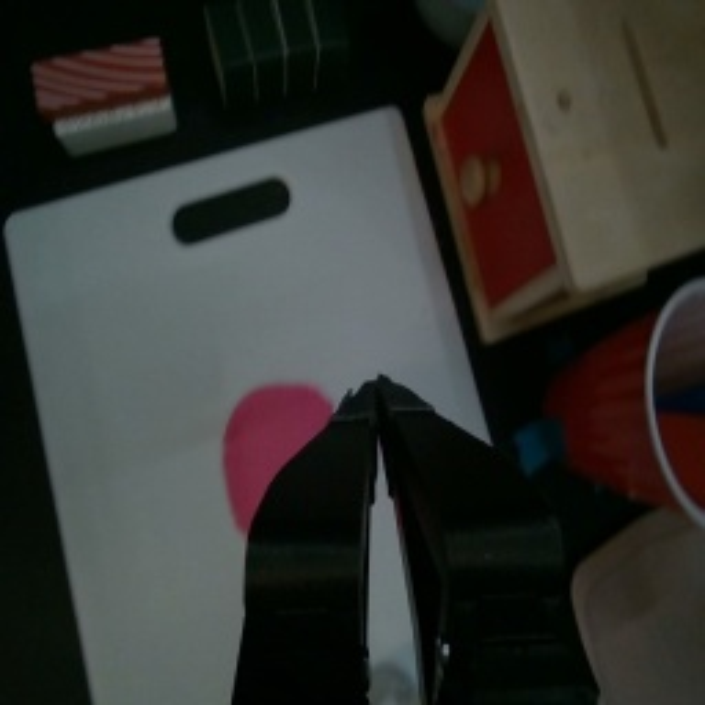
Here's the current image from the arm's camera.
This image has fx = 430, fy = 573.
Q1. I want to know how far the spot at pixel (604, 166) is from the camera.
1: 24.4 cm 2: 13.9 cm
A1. 1

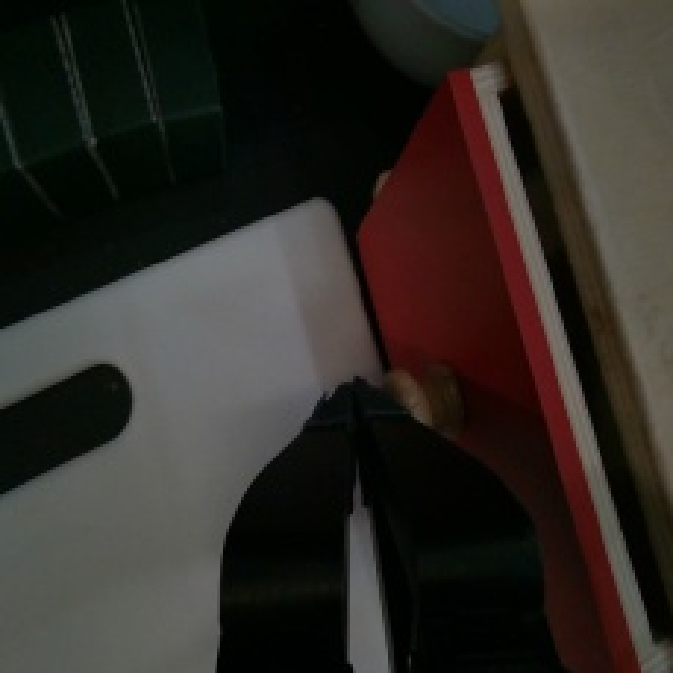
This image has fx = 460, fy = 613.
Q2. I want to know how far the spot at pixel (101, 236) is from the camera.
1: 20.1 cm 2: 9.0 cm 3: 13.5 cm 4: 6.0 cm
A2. 1

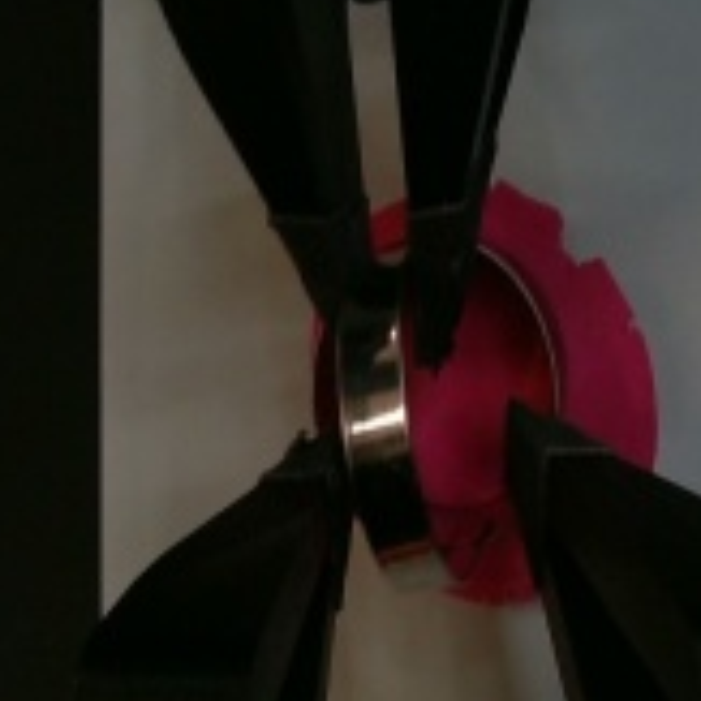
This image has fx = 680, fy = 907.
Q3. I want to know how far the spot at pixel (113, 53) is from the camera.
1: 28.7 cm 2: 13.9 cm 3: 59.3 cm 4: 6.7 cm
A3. 1

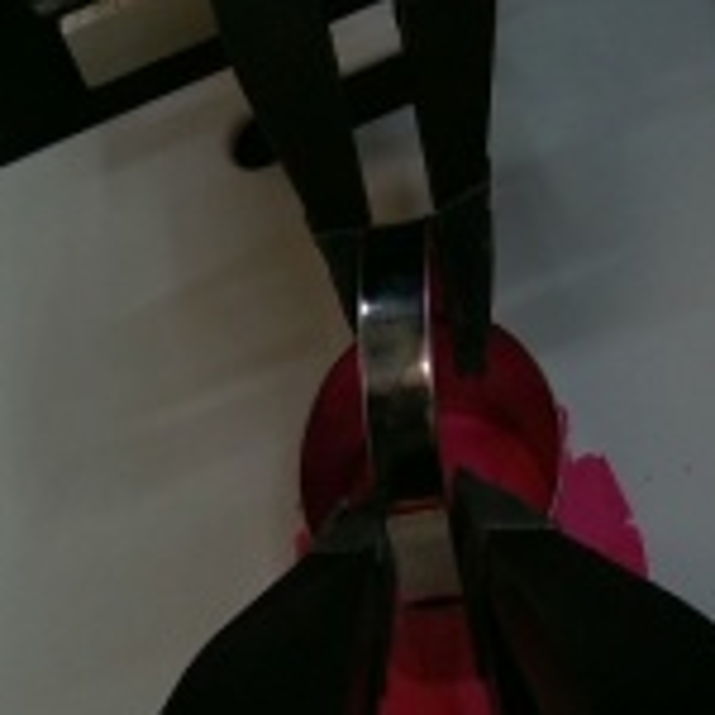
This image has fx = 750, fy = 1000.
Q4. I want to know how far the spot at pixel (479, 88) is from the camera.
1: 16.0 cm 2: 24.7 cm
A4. 1

